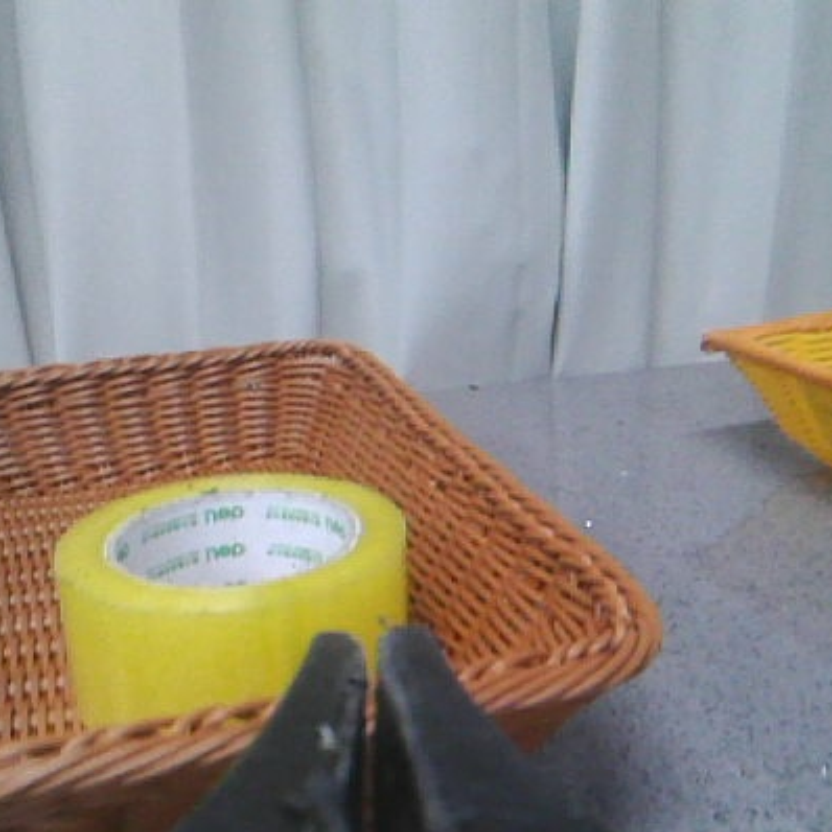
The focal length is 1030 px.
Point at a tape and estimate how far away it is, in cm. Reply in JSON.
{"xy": [228, 544], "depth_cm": 36.7}
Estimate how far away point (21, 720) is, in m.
0.33
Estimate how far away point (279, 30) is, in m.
0.62
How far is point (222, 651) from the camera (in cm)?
28.3
